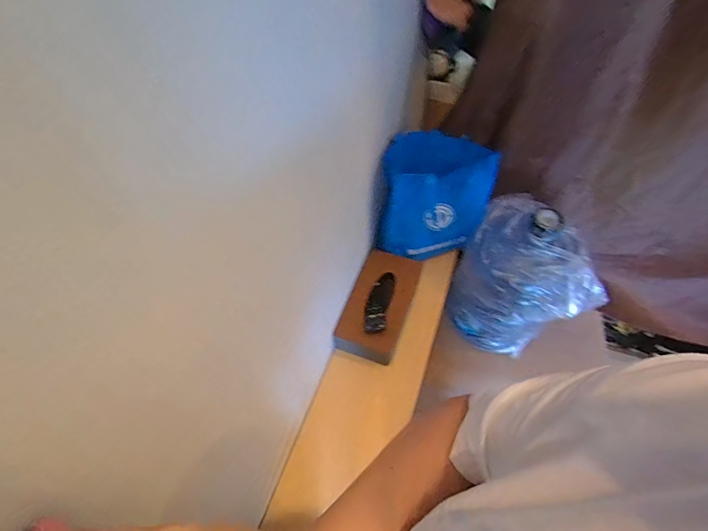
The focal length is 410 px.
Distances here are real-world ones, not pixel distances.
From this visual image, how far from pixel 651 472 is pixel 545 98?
88.0 cm

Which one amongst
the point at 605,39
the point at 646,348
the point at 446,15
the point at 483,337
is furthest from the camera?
the point at 646,348

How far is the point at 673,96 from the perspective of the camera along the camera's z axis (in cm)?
81.7

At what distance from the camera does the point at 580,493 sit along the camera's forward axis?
0.235 metres

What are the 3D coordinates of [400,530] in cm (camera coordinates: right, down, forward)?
(3.7, 20.9, 32.3)

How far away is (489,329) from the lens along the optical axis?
1038mm

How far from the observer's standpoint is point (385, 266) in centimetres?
94.2

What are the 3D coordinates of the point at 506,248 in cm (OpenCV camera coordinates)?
(32.5, -3.7, 86.9)

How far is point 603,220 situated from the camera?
110.3cm

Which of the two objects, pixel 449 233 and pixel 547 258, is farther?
pixel 449 233

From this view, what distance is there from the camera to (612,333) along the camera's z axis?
1.703 m

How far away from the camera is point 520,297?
2.869 feet

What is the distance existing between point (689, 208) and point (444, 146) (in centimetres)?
61.9

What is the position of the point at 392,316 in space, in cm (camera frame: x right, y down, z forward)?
(8.7, 11.4, 92.5)

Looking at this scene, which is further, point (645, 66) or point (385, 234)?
point (385, 234)

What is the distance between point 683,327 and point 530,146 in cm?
90.0

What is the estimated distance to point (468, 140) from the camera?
0.833 m

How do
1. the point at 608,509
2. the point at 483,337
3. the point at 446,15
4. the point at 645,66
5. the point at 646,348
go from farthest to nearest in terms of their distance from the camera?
the point at 646,348 → the point at 483,337 → the point at 446,15 → the point at 645,66 → the point at 608,509

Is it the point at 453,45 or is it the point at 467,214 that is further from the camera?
the point at 453,45

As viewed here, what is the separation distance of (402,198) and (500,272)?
264mm

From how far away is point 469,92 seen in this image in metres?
1.038

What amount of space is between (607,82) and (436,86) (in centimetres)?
50.5

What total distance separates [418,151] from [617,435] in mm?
733
